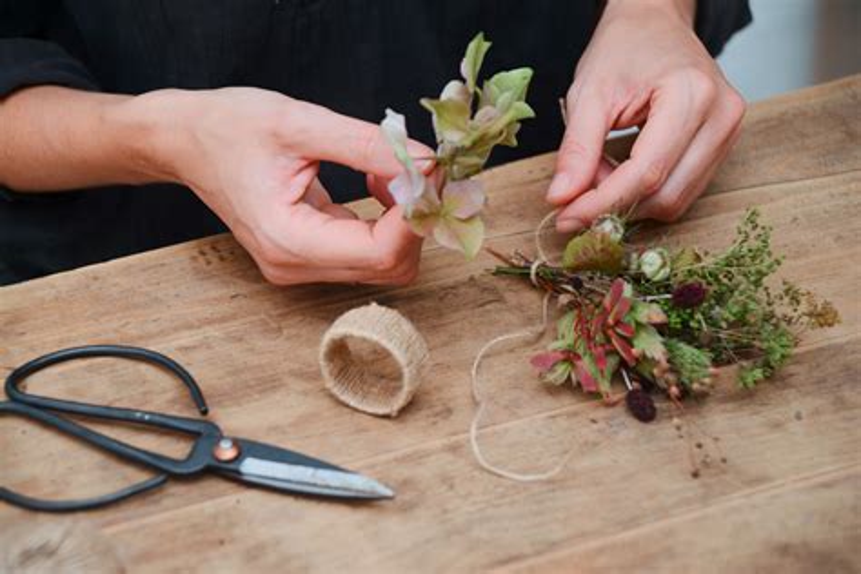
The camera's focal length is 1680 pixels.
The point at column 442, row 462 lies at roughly 69.2 centimeters from the camera.
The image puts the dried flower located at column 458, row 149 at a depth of 68.7 centimeters.
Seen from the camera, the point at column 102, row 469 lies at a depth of 69.7 centimeters.
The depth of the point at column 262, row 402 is 72.5 centimeters.
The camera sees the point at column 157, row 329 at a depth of 76.6 centimeters.
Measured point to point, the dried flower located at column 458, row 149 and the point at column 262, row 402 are 14.0 centimeters apart.
